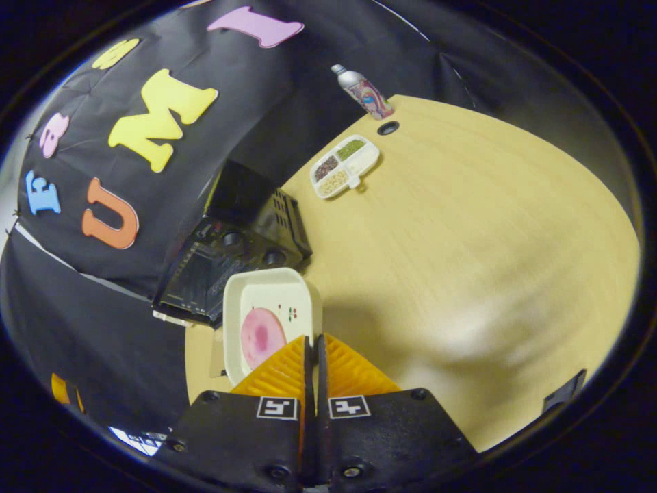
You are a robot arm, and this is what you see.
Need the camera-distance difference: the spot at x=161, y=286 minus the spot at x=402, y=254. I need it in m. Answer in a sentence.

The spot at x=161, y=286 is farther from the camera than the spot at x=402, y=254 by 0.072m.

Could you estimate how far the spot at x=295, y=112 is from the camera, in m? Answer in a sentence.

The z-distance from the camera to the spot at x=295, y=112 is 0.504m.

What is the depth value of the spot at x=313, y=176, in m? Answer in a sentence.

The spot at x=313, y=176 has a depth from the camera of 0.468m.

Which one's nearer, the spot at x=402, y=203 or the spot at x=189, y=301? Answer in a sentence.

In the comparison between the spot at x=402, y=203 and the spot at x=189, y=301, the closer to the camera is the spot at x=402, y=203.

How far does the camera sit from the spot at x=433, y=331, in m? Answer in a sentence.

The distance from the camera to the spot at x=433, y=331 is 0.197m.

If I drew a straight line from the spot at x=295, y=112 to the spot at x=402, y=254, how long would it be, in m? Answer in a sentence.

Measured point to point, the spot at x=295, y=112 and the spot at x=402, y=254 are 0.532m apart.

